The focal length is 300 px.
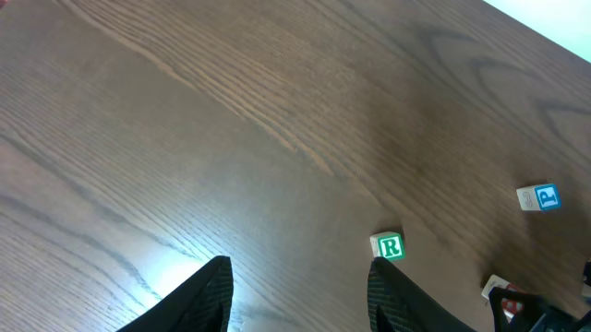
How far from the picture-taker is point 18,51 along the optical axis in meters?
0.410

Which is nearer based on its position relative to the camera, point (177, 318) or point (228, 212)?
point (177, 318)

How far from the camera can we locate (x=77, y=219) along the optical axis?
38.1 cm

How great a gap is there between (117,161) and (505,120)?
1.764 feet

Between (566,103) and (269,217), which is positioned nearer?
(269,217)

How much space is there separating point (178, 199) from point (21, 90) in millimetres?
264

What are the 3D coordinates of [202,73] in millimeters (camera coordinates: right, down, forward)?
(-132, -129, 415)

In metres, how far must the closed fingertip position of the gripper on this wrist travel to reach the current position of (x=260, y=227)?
0.300

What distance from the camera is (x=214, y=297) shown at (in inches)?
3.16

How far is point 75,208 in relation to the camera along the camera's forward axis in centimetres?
38.3

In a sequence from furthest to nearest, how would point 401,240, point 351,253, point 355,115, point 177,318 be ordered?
point 355,115 → point 351,253 → point 401,240 → point 177,318

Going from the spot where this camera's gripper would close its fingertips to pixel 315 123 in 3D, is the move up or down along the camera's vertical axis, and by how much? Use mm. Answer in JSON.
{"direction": "up", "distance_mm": 93}

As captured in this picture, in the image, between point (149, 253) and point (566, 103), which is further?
point (566, 103)

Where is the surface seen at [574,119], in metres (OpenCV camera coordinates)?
(0.399, -0.068, 0.427)

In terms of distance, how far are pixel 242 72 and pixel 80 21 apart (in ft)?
0.791

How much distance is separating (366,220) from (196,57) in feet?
1.061

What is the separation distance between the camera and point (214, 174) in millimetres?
396

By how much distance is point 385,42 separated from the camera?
1.418ft

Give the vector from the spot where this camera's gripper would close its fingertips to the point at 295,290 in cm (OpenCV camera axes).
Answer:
(-0.2, 12.4, 28.4)

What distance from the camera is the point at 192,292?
0.068m

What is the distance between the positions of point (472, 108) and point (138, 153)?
464 millimetres

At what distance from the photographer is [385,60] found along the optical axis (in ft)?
1.405

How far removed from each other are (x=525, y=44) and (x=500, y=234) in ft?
0.934

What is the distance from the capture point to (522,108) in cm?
42.6

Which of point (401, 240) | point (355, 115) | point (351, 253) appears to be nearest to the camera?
point (401, 240)

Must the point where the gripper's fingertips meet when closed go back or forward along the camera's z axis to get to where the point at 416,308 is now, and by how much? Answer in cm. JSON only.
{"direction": "back", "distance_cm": 3.3}

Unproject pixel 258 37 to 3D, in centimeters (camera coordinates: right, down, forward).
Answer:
(-5.6, -18.4, 42.6)
